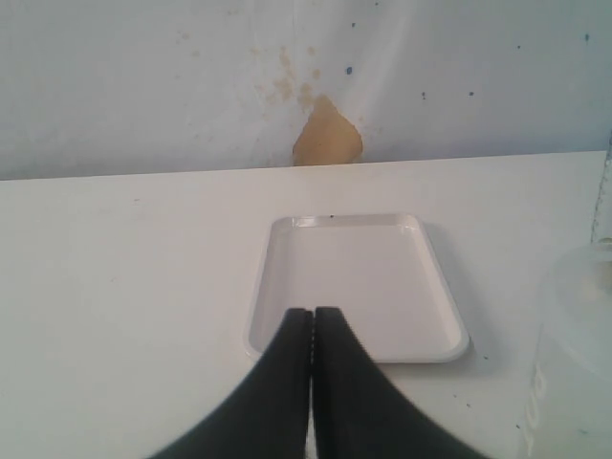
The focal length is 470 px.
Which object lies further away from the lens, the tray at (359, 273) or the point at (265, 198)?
The more distant is the point at (265, 198).
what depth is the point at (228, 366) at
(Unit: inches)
The point at (228, 366) sits about 14.5in away.
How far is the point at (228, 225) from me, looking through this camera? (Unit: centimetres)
That's 56.8cm.
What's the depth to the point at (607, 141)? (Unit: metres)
That's 0.723m.
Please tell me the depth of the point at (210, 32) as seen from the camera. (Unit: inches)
That's 25.6in.
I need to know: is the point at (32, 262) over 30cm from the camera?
Yes.
